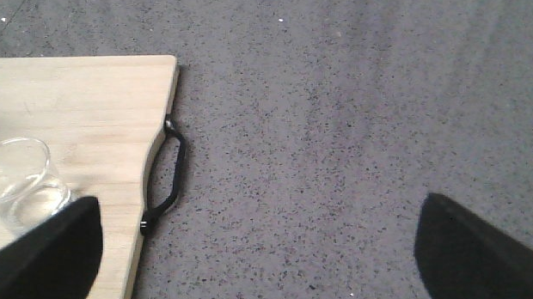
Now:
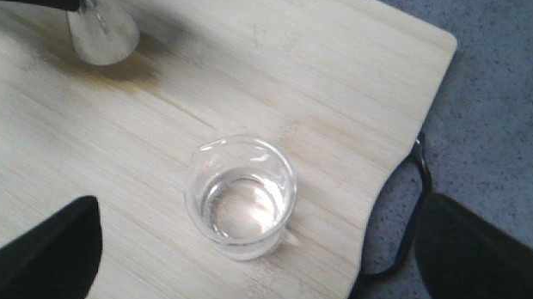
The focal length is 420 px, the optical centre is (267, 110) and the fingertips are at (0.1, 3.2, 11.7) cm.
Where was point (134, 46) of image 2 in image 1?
out of view
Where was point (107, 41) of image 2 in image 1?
out of view
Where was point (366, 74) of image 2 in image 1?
[118, 97]
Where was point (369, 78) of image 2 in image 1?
[121, 98]
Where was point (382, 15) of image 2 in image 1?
[120, 62]
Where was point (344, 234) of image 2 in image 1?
[127, 191]
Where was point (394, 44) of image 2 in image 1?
[133, 74]
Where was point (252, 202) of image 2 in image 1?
[47, 200]
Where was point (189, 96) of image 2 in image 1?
out of view
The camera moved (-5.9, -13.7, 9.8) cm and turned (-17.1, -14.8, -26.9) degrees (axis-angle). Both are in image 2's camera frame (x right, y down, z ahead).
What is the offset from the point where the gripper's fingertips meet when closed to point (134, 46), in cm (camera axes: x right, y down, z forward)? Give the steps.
Same point in image 1: out of view, so can't triangulate
Depth: about 25.8 cm
Right of the camera = (x - centre x) * depth / focal length = (134 - 267) * 25.8 / 420 = -8.2 cm
Down from the camera = (y - centre y) * depth / focal length = (46 - 110) * 25.8 / 420 = -3.9 cm
Offset = (right, down, depth) - fingertips = (-8.2, -3.9, 25.8) - (0.1, 3.2, 11.7) = (-8.3, -7.1, 14.1) cm
Between the fingers? no
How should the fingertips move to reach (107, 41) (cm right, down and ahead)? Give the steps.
Same point in image 1: out of view, so can't triangulate
Depth: about 24.1 cm
Right of the camera = (x - centre x) * depth / focal length = (107 - 267) * 24.1 / 420 = -9.2 cm
Down from the camera = (y - centre y) * depth / focal length = (41 - 110) * 24.1 / 420 = -4.0 cm
Offset = (right, down, depth) - fingertips = (-9.2, -4.0, 24.1) - (0.1, 3.2, 11.7) = (-9.3, -7.2, 12.4) cm
Between the fingers? no
